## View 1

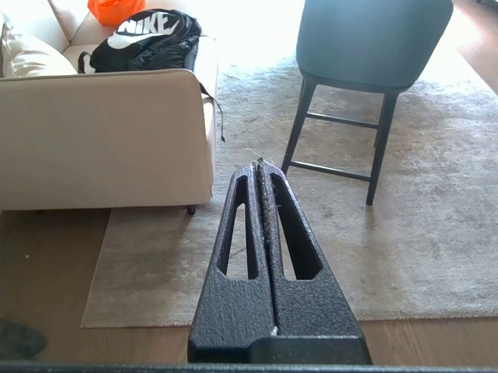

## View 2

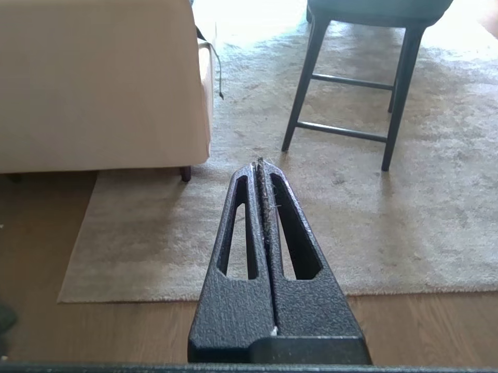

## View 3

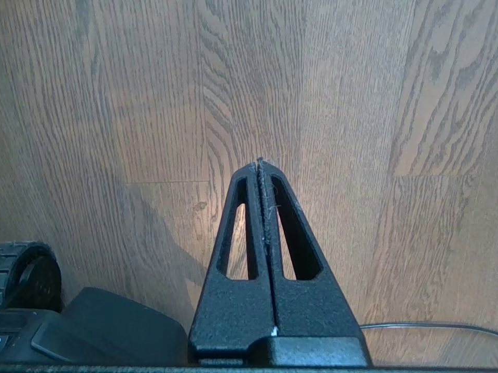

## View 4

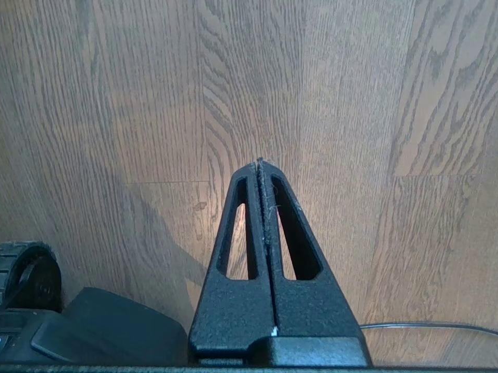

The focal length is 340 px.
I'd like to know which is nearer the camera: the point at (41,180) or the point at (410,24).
The point at (410,24)
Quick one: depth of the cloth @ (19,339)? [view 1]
3.4 feet
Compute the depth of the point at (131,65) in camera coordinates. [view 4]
1.3 feet
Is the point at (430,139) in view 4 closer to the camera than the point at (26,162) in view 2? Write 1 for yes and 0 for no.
1
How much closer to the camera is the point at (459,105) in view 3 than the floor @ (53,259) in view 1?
2.5 feet
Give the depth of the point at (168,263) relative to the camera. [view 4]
1.7 feet
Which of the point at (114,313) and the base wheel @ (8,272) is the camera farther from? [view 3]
The point at (114,313)
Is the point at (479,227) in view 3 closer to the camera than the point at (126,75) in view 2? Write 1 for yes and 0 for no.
1
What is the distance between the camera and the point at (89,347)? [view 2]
2.8 feet
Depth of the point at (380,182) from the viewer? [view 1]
4.8 feet
